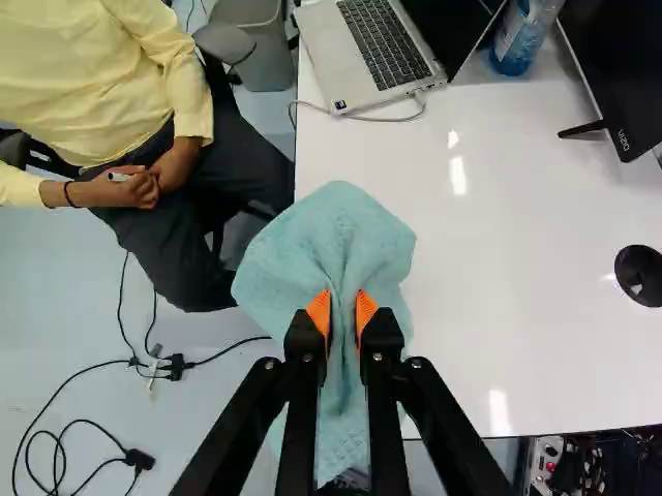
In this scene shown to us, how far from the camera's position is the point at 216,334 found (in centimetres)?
112.4

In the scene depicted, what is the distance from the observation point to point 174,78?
594 millimetres

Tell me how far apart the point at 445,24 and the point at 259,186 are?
517 millimetres

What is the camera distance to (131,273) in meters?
1.244

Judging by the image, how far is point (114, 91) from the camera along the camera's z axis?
0.525 m

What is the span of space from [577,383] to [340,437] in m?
0.317

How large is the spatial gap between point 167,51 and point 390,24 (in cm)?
51.0

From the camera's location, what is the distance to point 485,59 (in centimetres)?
46.8

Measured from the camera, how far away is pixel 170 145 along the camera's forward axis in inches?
24.71

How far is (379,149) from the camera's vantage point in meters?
0.424

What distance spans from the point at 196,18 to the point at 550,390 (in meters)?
2.817

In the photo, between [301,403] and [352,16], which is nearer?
[301,403]

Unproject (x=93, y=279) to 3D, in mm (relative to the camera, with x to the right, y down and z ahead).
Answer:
(-1271, 117, 1253)

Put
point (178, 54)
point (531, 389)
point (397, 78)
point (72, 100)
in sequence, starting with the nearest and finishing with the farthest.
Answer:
1. point (531, 389)
2. point (397, 78)
3. point (72, 100)
4. point (178, 54)

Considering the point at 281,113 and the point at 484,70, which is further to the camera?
the point at 281,113

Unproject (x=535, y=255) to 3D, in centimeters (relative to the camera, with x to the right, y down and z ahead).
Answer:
(27.6, -0.2, 34.8)

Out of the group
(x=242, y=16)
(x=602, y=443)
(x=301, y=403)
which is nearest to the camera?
(x=301, y=403)

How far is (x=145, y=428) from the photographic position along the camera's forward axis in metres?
1.035

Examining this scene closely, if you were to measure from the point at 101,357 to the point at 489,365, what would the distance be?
5.177 feet

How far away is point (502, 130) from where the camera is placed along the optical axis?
1.368ft

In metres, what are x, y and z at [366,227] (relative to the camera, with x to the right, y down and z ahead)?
(0.021, -0.023, 0.199)

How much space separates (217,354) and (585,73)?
139.7 centimetres

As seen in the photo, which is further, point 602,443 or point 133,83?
point 602,443
